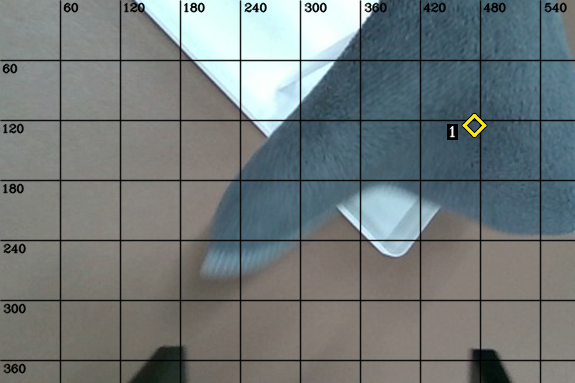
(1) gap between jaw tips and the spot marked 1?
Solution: About 3.8 in.
